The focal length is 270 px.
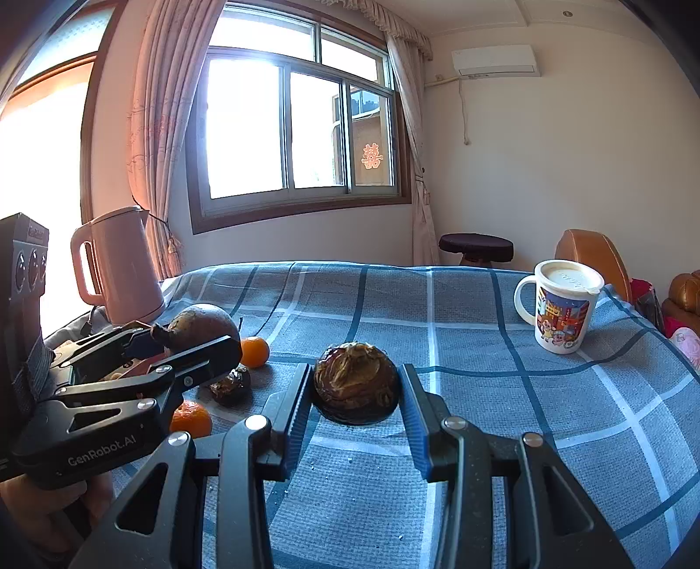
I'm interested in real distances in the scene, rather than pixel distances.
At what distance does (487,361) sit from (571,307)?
0.397 feet

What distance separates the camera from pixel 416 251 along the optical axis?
2400 mm

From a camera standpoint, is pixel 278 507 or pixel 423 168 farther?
pixel 423 168

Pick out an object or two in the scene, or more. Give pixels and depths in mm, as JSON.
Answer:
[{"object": "purple fruit", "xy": [204, 324], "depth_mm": 132}, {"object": "mug", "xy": [561, 307], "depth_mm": 239}, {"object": "wrinkled brown fruit", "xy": [355, 383], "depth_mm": 103}]

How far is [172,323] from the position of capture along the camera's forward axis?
0.13 meters

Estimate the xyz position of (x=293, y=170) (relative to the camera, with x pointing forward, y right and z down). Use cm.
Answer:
(145.1, -35.5, -78.3)

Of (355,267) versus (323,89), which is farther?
(323,89)

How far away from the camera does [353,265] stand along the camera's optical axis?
1.451 feet

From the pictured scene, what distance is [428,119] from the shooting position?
2097 millimetres

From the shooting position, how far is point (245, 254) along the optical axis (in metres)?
1.30

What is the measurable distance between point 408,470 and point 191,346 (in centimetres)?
16.3

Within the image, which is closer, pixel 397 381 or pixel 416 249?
pixel 397 381

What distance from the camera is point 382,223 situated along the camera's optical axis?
2065mm

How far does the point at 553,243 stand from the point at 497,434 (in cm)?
229.3

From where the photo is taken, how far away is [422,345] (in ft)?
1.04

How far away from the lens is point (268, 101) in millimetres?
1215

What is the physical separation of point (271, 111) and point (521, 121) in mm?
1974

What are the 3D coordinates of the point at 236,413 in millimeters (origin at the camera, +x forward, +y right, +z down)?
(218, -109, 104)
